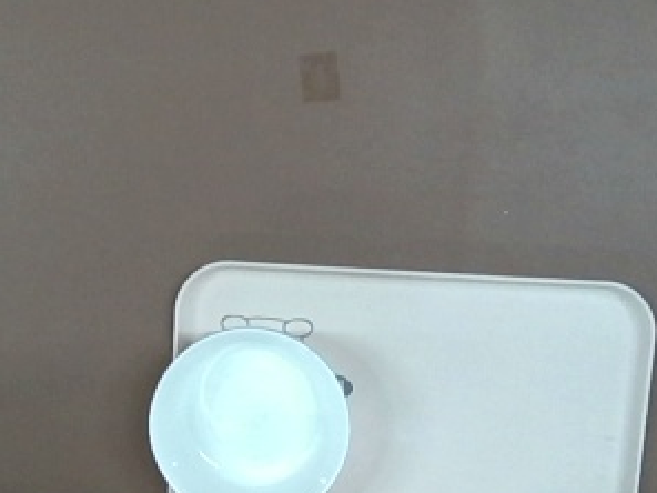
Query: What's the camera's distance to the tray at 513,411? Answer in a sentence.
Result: The camera sees the tray at 513,411 at a depth of 22.1 inches.
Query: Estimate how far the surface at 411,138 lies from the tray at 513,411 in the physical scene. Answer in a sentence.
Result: Going straight from the tray at 513,411 to the surface at 411,138 covers 7.4 inches.
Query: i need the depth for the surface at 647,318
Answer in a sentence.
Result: The distance from the camera to the surface at 647,318 is 22.2 inches.
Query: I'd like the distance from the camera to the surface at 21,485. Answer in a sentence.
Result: Looking through the camera, the surface at 21,485 is about 21.6 inches away.
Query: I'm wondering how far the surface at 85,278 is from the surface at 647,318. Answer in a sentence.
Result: The direct distance between the surface at 647,318 and the surface at 85,278 works out to 14.2 inches.
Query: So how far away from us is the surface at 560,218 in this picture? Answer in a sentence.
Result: The z-distance from the camera to the surface at 560,218 is 22.2 inches.
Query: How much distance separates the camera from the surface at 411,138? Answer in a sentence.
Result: The camera sees the surface at 411,138 at a depth of 22.0 inches.
